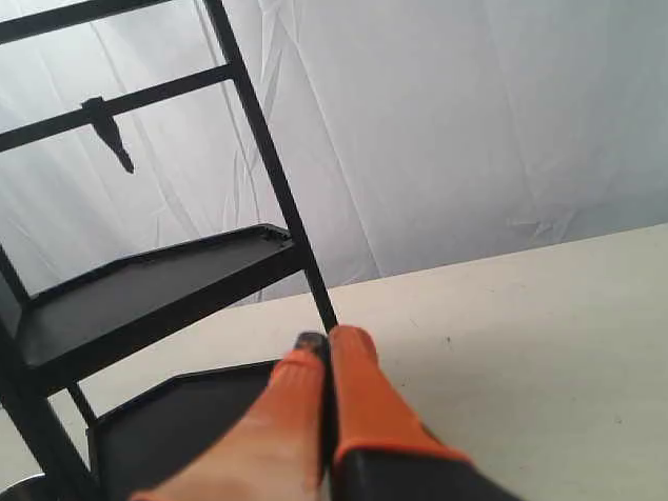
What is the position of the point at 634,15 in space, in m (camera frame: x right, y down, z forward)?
(0.359, -0.281, 0.615)

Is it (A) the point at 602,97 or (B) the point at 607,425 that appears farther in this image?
(A) the point at 602,97

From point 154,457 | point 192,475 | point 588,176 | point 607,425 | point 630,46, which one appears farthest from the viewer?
point 588,176

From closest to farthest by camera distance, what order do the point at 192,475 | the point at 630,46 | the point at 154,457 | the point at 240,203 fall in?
the point at 192,475 < the point at 154,457 < the point at 630,46 < the point at 240,203

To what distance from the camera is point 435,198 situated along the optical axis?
0.76 meters

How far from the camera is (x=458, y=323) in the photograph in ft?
1.90

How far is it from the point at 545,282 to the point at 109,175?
2.214 ft

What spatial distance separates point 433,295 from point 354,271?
0.686 feet

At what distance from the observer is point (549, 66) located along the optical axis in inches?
25.97

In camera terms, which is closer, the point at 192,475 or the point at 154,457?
the point at 192,475

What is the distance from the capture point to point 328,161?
30.37 inches

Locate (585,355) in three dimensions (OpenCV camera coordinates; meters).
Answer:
(0.223, 0.093, 0.470)

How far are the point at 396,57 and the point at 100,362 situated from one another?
53.1 centimetres

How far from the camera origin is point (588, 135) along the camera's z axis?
0.69 metres

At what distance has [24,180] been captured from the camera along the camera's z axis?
0.88 meters

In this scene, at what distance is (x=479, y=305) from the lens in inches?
23.58

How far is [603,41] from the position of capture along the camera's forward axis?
2.081ft

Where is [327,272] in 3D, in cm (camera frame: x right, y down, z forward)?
(-1.1, 3.5, 85.4)

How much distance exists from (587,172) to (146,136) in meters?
0.64

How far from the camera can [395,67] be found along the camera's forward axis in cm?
69.7

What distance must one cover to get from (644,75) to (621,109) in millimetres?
47

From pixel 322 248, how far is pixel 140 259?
0.33 m

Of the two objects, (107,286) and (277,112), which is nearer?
(107,286)
